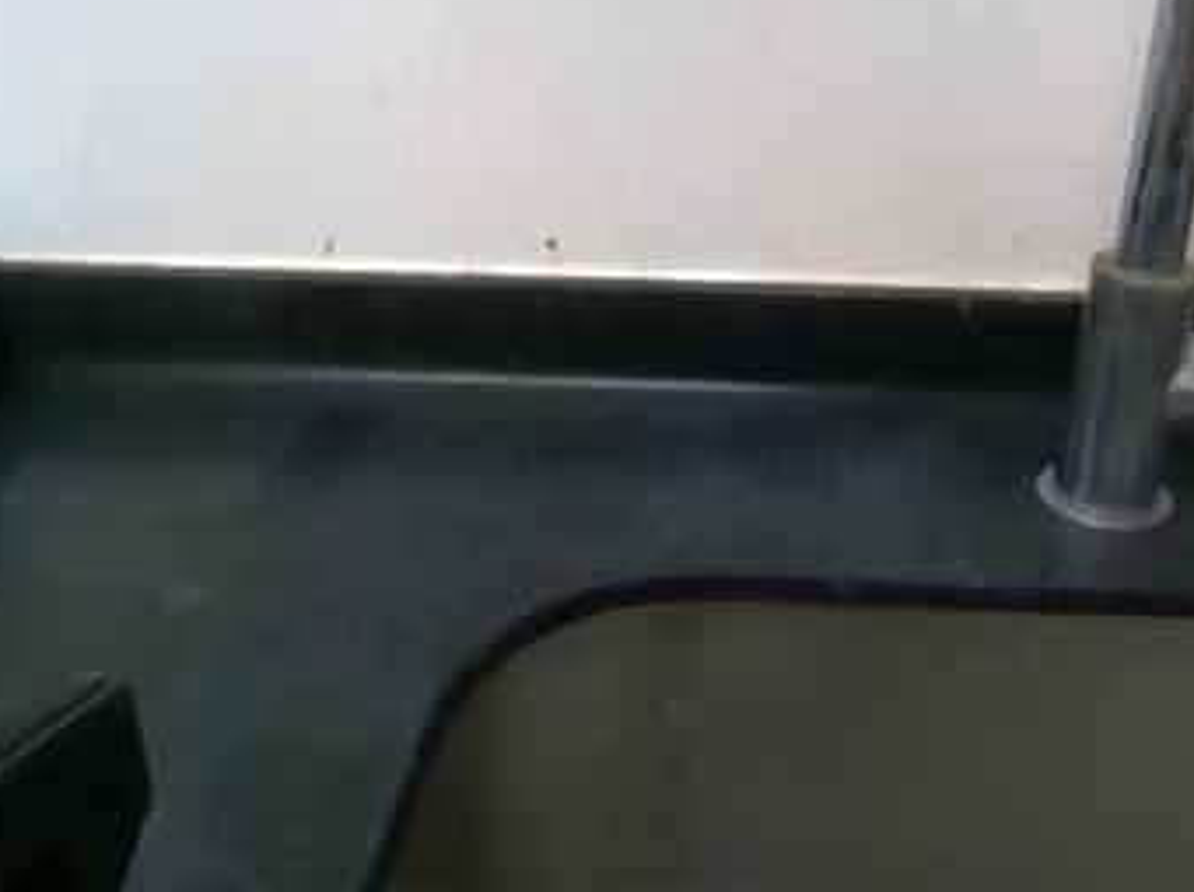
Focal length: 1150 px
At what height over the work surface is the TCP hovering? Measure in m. About 0.167 m
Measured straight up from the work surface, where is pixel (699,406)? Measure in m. About 0.000 m
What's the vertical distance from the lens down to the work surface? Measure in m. About 0.243 m
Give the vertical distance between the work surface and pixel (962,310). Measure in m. About 0.038 m
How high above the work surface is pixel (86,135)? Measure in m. About 0.102 m
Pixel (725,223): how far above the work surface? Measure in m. About 0.068 m
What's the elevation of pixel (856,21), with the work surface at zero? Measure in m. About 0.152 m
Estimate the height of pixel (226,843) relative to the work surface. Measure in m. About 0.000 m
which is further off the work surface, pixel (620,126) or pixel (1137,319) Pixel (620,126)
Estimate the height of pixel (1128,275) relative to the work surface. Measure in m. About 0.092 m
